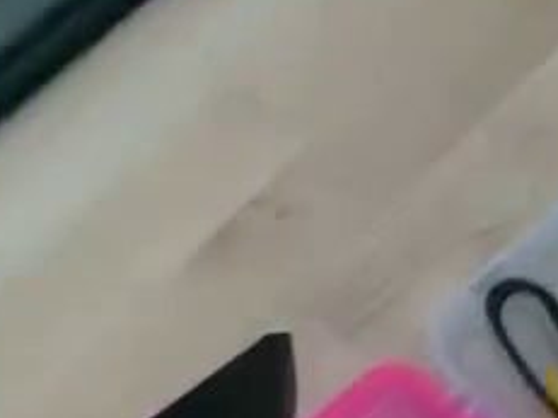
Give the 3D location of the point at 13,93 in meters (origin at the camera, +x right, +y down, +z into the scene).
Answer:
(-0.119, -0.052, 0.368)

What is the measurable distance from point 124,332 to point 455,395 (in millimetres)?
138

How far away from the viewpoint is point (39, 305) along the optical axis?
1.122 feet

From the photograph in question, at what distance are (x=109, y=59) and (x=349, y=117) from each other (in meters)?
0.116

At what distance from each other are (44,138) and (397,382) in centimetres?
19.3

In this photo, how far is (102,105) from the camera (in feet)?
1.202

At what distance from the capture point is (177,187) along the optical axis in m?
0.347

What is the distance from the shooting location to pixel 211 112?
355mm

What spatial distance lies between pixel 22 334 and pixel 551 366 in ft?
0.712

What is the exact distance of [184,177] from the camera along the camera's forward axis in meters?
0.348

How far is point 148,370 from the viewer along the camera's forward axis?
1.065 feet

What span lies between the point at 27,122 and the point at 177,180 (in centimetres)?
7.8

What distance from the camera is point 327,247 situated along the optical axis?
12.84 inches

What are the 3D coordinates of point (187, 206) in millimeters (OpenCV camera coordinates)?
(-38, -1, 344)

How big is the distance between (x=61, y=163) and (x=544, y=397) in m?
0.229

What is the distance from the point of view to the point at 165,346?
32.6 cm

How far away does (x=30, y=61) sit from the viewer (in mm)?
366

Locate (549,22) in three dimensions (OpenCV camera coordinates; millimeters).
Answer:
(121, -83, 338)
